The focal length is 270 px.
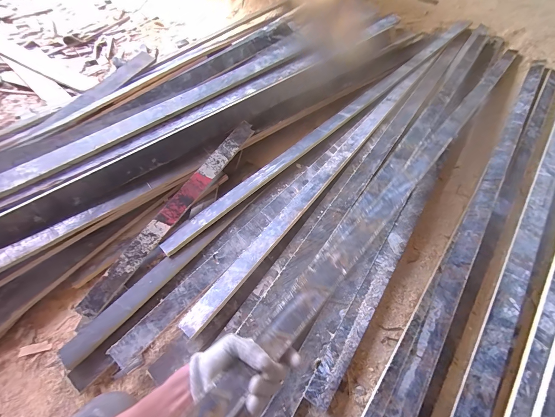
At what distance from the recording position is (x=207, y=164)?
2.536 feet

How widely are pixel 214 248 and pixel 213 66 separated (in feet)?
2.40

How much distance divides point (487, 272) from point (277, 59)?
0.92 meters

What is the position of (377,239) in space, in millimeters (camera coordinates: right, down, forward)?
(257, 79, 700)

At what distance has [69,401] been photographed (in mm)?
533

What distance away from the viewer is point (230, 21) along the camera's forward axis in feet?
4.78

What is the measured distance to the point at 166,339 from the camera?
59.4 centimetres

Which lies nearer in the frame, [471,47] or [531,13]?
[471,47]

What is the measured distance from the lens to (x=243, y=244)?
672 mm

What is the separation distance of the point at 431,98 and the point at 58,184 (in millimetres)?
1155

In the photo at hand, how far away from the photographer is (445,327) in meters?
0.55

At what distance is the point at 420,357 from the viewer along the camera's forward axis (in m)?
0.53

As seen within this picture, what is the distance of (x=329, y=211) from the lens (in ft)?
2.34

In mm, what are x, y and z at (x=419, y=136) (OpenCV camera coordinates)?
(423, -214, 806)

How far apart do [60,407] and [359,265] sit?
68.2 centimetres

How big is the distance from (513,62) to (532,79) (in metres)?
0.15

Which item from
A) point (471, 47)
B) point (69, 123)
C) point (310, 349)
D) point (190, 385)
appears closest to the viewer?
point (190, 385)

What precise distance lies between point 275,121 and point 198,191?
349 millimetres

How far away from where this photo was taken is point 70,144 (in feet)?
2.36

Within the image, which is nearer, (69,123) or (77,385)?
(77,385)

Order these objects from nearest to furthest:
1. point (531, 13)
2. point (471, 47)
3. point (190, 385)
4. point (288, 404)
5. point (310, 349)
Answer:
point (190, 385)
point (288, 404)
point (310, 349)
point (471, 47)
point (531, 13)

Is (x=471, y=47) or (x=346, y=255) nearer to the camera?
(x=346, y=255)

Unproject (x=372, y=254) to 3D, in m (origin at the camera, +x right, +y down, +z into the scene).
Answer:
(0.237, 0.114, 0.678)
